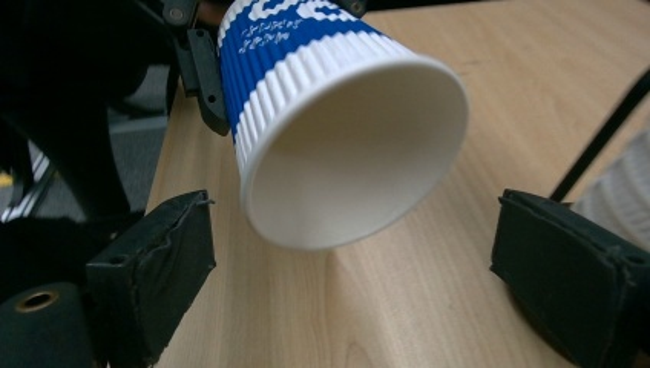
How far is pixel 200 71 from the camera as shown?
129 millimetres

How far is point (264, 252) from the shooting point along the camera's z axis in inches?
8.50

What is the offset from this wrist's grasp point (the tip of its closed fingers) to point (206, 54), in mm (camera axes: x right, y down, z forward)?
(-56, -58, 19)

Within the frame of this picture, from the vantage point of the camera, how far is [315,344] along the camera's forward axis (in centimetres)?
17.8

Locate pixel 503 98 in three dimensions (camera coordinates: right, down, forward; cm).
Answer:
(17.1, -8.1, 31.5)

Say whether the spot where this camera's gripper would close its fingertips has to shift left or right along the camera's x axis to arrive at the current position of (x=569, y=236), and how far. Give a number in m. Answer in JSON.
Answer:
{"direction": "right", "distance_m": 0.039}

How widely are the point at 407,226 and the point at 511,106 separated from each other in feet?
0.572

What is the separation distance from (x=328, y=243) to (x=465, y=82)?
28.3 centimetres

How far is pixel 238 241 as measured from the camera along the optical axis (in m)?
0.222

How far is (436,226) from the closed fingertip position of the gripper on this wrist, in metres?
0.132

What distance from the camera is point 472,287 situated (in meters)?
0.195

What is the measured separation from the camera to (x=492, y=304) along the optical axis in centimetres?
18.8

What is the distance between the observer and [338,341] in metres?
0.179

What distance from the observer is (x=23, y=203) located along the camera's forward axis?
1054mm

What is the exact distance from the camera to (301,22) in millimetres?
100

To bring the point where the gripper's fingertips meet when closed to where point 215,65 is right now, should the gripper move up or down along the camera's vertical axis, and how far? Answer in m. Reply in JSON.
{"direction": "up", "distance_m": 0.054}

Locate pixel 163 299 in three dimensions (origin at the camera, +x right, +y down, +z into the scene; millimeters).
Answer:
(-32, 23, 66)

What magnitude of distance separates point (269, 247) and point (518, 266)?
0.165m

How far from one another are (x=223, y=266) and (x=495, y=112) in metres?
0.266

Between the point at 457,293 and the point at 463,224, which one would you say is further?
the point at 463,224

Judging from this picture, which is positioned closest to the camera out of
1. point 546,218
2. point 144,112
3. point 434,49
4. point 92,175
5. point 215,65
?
point 546,218

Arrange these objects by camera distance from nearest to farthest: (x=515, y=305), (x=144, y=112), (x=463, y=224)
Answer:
(x=515, y=305)
(x=463, y=224)
(x=144, y=112)

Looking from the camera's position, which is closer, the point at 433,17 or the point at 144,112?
the point at 433,17

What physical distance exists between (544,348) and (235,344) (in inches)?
6.43

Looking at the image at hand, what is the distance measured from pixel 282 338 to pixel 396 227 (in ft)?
0.327

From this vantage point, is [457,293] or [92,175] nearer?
[457,293]

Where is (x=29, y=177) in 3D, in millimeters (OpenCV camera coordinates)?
(-989, -22, 1111)
